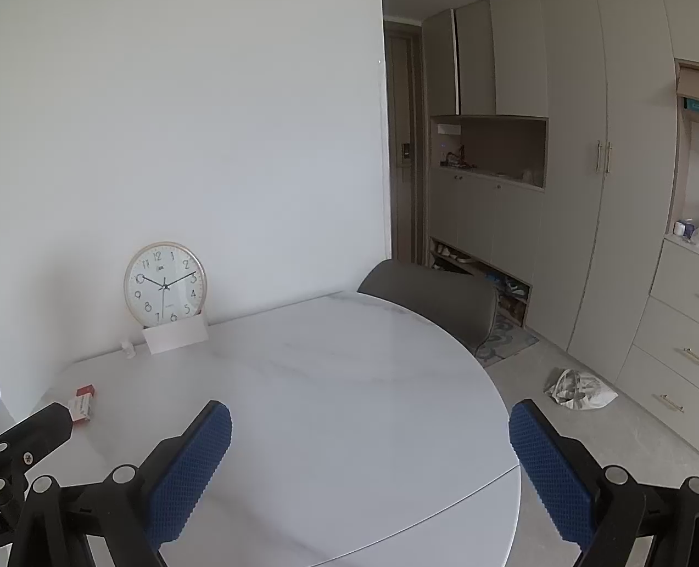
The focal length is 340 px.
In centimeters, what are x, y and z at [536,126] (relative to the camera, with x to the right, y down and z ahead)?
(118.6, -104.6, 178.1)

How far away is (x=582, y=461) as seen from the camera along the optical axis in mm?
67

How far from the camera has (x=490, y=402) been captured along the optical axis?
2.047 ft

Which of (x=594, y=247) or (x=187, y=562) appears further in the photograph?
(x=594, y=247)

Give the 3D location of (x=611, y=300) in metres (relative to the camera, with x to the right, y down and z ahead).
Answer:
(1.385, 0.061, 1.397)

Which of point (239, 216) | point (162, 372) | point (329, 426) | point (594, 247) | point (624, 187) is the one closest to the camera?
point (329, 426)

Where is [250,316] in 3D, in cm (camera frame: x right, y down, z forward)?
(-31.2, 9.9, 102.7)

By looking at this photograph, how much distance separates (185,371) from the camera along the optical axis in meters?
0.784

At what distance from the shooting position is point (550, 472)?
2.92 inches

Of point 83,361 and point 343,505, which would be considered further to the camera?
point 83,361

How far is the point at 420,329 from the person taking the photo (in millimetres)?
898

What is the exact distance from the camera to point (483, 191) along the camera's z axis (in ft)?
7.296

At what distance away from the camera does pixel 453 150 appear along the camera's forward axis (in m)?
2.688

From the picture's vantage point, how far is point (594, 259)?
4.848ft

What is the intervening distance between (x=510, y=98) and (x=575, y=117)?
48.7 cm

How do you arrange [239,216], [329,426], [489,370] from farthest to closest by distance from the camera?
[489,370] > [239,216] > [329,426]

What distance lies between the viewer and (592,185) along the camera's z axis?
1.389 metres

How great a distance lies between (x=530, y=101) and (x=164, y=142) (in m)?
1.895

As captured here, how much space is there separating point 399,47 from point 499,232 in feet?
5.983

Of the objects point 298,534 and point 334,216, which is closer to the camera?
point 298,534

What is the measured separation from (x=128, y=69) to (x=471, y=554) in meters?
1.256

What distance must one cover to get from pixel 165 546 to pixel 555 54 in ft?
7.969

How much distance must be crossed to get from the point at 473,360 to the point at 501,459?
294 millimetres
